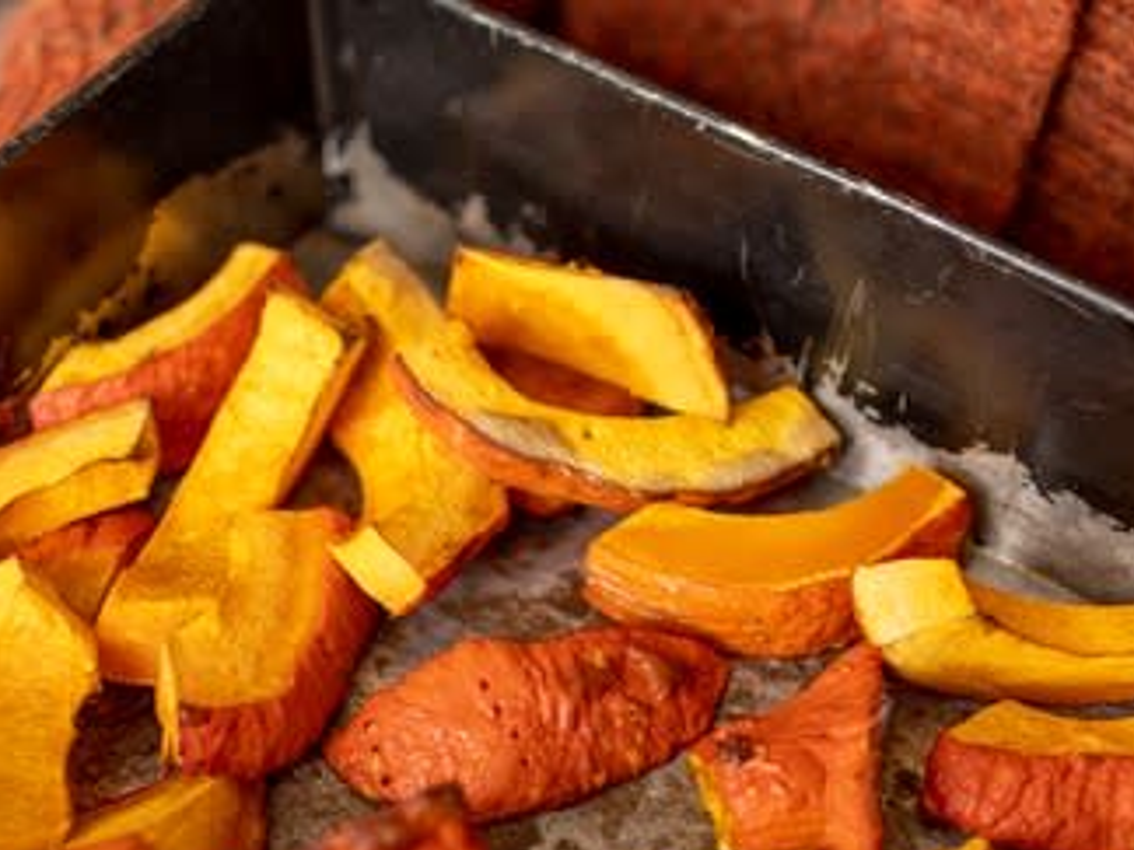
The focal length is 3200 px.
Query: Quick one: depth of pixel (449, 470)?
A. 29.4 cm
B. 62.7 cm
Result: B. 62.7 cm
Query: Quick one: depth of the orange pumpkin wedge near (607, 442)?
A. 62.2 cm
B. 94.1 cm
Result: A. 62.2 cm
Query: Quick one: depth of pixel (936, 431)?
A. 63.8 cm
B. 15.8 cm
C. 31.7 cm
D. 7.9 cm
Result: A. 63.8 cm
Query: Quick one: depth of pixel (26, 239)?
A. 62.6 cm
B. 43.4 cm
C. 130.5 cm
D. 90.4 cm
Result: A. 62.6 cm
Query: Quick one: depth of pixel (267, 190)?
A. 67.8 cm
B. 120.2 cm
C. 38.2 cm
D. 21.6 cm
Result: A. 67.8 cm
